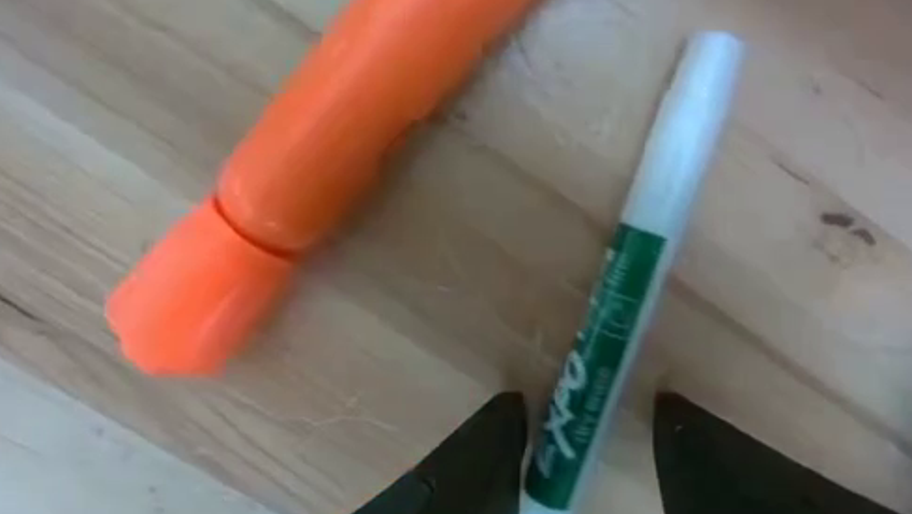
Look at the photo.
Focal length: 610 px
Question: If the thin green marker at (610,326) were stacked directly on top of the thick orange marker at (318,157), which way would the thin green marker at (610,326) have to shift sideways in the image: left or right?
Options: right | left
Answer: left

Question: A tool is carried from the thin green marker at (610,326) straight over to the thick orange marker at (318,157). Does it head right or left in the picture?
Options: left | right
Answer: left

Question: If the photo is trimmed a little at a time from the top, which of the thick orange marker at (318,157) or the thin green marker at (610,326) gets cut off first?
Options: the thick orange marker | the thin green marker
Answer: the thick orange marker

